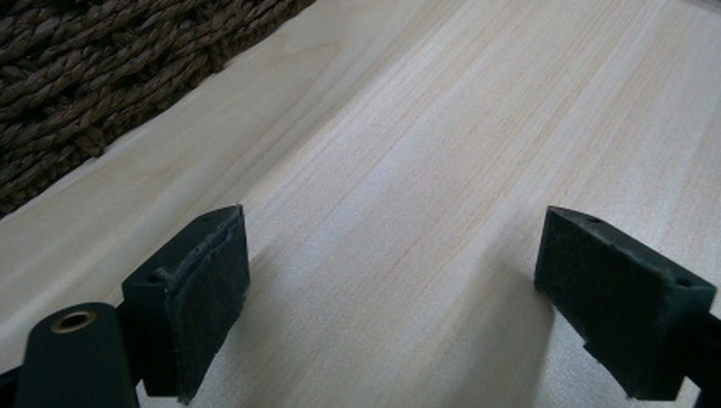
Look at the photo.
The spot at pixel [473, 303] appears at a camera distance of 4.0 inches.
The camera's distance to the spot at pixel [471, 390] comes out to 3.6 inches.
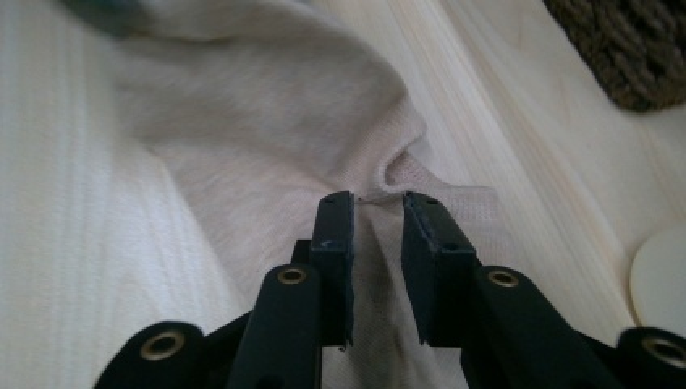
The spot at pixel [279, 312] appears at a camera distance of 2.2 inches.
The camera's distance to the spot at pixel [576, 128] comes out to 5.5 inches.
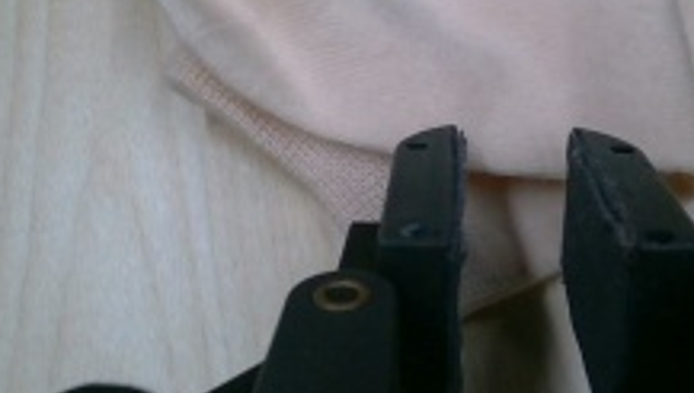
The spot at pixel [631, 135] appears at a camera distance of 4.0 inches.
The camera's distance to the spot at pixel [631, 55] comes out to 4.2 inches.
